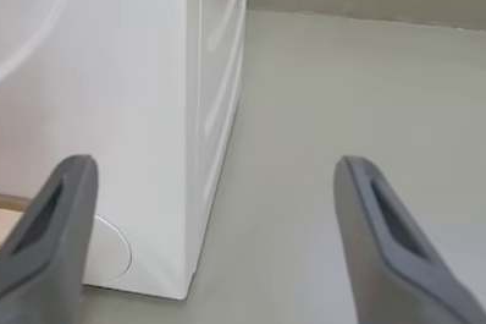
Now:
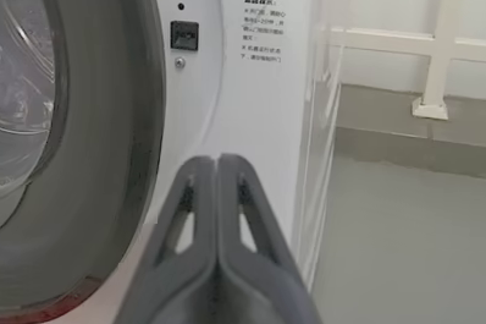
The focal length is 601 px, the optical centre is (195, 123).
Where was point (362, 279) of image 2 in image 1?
[280, 122]
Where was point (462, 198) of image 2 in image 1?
[380, 42]
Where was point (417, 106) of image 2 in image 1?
out of view
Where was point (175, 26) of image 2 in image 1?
out of view
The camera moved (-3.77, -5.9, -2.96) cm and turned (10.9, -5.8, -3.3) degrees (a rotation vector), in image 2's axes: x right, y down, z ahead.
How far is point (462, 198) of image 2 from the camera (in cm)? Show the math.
Same point in image 1: (380, 42)
Lens distortion: small
With the camera's turn undone = (380, 42) rotated by (-10.9, 5.8, 3.3) degrees = (449, 169)
Shift in y = 169 − 198 = -29 px
Pixels from centre = 169 − 123 = 46 px
Depth = (focal length × move down − pixels from centre × move ahead) ÷ shift = (601 × (-5.9) − 46 × (-2.96)) ÷ (-29) = (-3545.9 − (-136.16)) ÷ (-29) = -3409.74 ÷ (-29) = 117.6 cm
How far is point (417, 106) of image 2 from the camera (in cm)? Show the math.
Same point in image 1: out of view, so can't triangulate
Depth ≈ 132.8 cm
